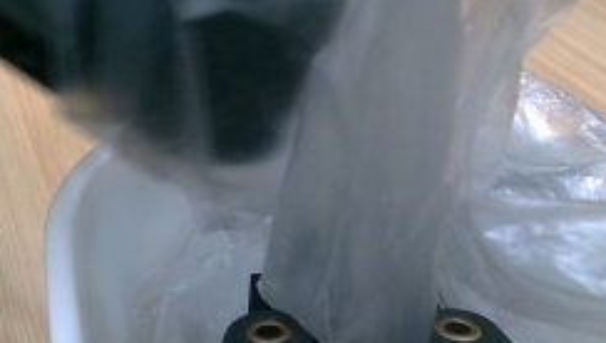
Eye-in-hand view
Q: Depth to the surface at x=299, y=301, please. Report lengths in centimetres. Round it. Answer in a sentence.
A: The surface at x=299, y=301 appears at a camera distance of 8 cm.
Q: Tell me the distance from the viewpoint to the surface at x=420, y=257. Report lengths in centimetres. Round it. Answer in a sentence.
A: The surface at x=420, y=257 is at a depth of 7 cm.
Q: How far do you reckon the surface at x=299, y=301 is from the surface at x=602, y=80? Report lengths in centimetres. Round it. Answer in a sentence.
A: The straight-line distance between the surface at x=299, y=301 and the surface at x=602, y=80 is 42 cm.
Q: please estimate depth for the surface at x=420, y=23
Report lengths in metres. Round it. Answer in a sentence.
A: The surface at x=420, y=23 lies at roughly 0.07 m from the camera.
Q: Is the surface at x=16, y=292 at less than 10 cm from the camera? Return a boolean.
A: false
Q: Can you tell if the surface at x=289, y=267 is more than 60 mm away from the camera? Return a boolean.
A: true
